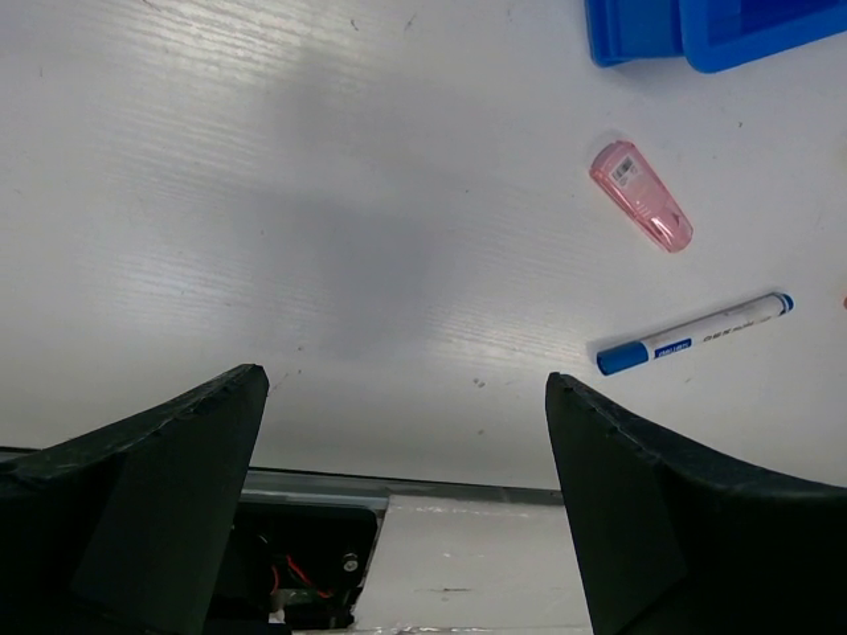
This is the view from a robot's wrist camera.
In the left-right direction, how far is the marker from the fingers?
Right 8.5 in.

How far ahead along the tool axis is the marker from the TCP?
Approximately 5.8 in.

